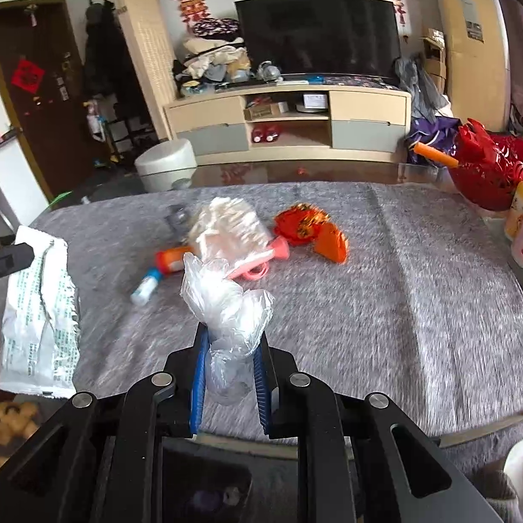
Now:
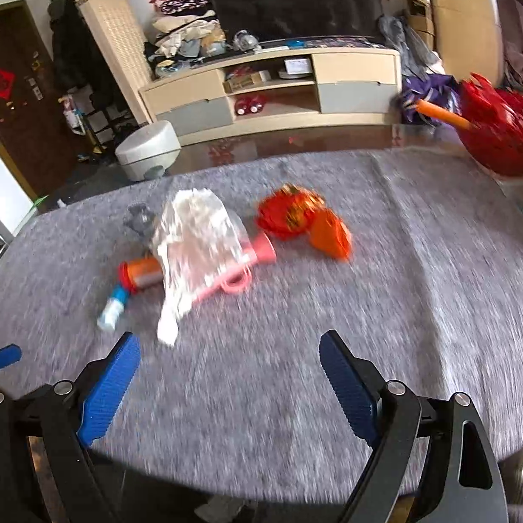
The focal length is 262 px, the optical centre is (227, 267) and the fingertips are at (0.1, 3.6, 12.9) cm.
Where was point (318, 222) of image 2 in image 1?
[323, 233]
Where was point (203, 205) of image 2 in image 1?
[237, 209]
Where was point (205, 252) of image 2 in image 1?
[237, 243]
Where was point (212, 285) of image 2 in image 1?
[238, 270]
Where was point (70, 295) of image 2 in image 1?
[100, 276]
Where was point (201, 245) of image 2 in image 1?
[233, 238]
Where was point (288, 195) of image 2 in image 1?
[301, 210]
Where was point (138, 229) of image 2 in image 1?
[173, 225]
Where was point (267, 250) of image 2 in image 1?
[282, 250]
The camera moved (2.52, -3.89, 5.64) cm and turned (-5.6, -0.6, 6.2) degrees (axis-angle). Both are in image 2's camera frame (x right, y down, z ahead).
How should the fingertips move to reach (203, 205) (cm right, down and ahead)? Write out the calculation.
Same point in image 1: (237, 209)
Lens distortion: small
Corrected for the turn = (237, 209) rotated by (5.6, 0.6, -6.2) degrees = (232, 181)
Parallax in x = 232 - 203 = 29 px
Pixels from centre = 232 - 227 = 5 px
Depth = (focal length * move right - pixels from centre * move ahead) / parallax = (262 * 2.52 - 5 * 5.64) / 29 = (660.24 - 28.2) / 29 = 632.04 / 29 = 21.8 cm
Right of the camera = (x - centre x) * depth / focal length = (203 - 227) * 21.8 / 262 = -2.0 cm
Down from the camera = (y - centre y) * depth / focal length = (205 - 267) * 21.8 / 262 = -5.2 cm
From the fingertips = (right, down, depth) - fingertips = (-2.0, -5.2, 21.8) - (0.1, 3.6, 12.9) = (-2.1, -8.8, 8.9) cm
Between the fingers? no
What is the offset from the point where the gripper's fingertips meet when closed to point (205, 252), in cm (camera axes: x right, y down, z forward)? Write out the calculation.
Same point in image 1: (237, 243)
Lens distortion: small
Corrected for the turn = (237, 243) rotated by (5.6, 0.6, -6.2) degrees = (236, 216)
Parallax in y = 216 - 252 = -36 px
Pixels from centre = 216 - 267 = -51 px
Depth = (focal length * move down - pixels from centre * move ahead) / parallax = (262 * (-3.89) - (-51) * 5.64) / (-36) = (-1019.18 - (-287.64)) / (-36) = -731.54 / (-36) = 20.3 cm
Right of the camera = (x - centre x) * depth / focal length = (205 - 227) * 20.3 / 262 = -1.7 cm
Down from the camera = (y - centre y) * depth / focal length = (252 - 267) * 20.3 / 262 = -1.2 cm
From the fingertips = (right, down, depth) - fingertips = (-1.7, -1.2, 20.3) - (0.1, 3.6, 12.9) = (-1.8, -4.8, 7.4) cm
Between the fingers? no
